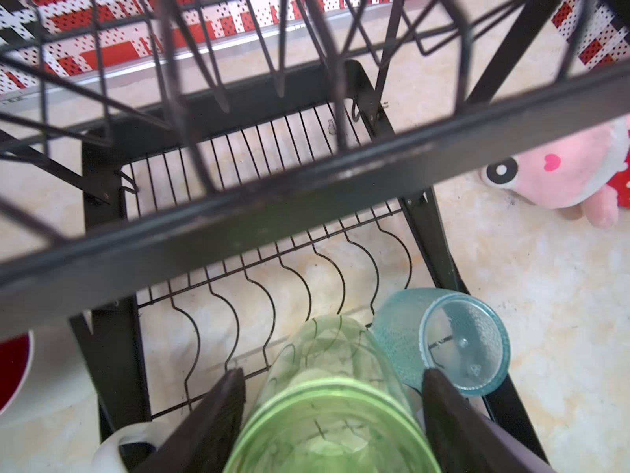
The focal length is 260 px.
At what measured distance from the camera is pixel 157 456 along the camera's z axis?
0.06 m

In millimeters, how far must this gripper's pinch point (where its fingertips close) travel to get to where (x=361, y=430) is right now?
16

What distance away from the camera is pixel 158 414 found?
23.3 cm

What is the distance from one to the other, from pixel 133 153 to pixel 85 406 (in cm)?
23.3

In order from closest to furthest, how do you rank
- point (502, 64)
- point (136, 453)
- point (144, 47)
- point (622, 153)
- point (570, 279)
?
point (502, 64)
point (136, 453)
point (622, 153)
point (570, 279)
point (144, 47)

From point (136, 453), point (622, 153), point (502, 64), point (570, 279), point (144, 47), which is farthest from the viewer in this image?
point (144, 47)

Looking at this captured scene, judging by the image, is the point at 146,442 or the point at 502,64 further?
the point at 146,442

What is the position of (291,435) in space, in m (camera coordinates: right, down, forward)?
(-0.007, 0.060, 0.087)

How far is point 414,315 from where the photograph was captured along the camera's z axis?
0.17 m

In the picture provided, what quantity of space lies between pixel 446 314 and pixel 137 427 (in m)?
0.21

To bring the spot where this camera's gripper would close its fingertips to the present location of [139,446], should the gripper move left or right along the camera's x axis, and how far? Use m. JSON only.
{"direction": "left", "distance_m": 0.133}

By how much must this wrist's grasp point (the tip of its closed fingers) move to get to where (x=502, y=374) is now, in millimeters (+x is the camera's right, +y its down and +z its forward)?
(104, 26, 53)

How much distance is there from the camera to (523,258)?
11.14 inches

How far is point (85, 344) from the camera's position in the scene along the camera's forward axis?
7.36 inches

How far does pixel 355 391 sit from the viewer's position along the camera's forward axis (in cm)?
8.6

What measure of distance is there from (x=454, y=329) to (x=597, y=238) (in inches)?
10.86

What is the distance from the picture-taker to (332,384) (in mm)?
87

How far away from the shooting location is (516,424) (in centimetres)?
19.7

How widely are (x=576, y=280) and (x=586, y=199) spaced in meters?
0.08

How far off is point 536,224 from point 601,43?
13.15 inches

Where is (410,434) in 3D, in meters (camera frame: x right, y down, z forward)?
(0.029, 0.056, 0.079)

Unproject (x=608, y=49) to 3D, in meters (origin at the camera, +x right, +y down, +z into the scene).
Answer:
(0.448, -0.268, 0.372)

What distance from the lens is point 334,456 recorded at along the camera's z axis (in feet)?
0.28

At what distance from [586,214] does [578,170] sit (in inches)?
2.69

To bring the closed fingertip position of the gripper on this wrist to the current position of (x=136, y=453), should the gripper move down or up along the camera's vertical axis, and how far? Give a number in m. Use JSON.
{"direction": "down", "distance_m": 0.096}

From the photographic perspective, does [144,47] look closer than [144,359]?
No

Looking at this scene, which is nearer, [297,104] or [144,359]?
[144,359]
